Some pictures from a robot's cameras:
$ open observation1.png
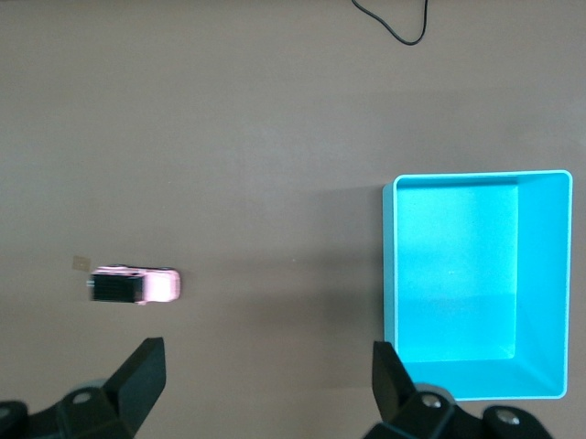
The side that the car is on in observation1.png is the left.
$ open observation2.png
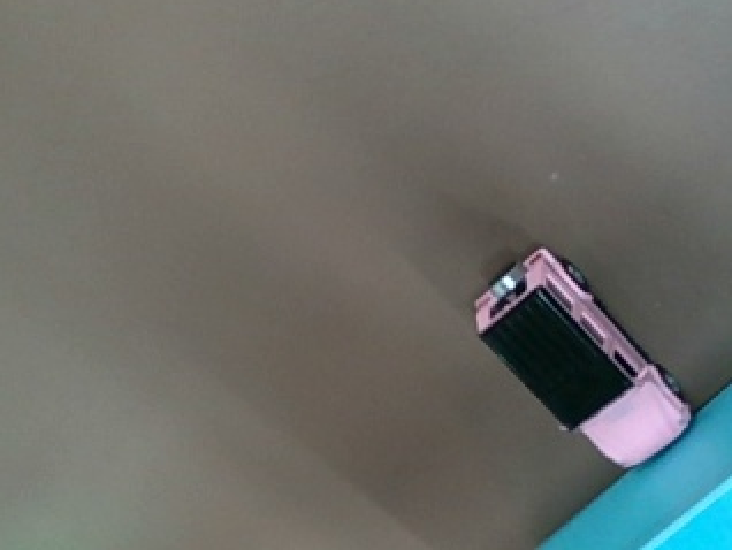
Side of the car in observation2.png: right.
